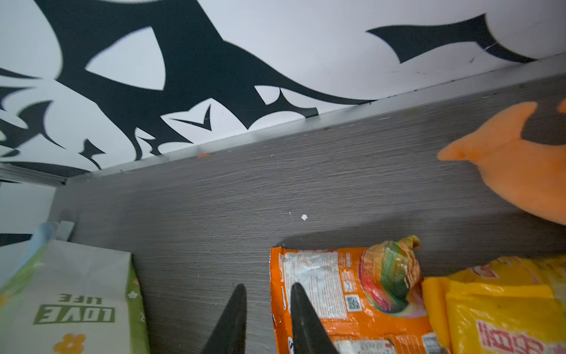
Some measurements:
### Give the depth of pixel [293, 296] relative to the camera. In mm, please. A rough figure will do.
Looks like 86 millimetres.

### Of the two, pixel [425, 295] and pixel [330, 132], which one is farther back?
That would be pixel [330, 132].

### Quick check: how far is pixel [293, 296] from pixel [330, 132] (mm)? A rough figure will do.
Roughly 219 millimetres.

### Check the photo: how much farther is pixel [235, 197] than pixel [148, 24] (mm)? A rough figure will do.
That's about 115 millimetres.

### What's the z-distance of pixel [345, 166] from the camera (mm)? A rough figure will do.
About 245 millimetres from the camera.

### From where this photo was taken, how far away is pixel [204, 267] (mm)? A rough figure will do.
Estimated at 291 millimetres.

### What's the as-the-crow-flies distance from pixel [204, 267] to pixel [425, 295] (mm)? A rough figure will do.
I'd say 261 millimetres.

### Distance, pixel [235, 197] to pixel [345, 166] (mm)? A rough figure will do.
Estimated: 162 millimetres.

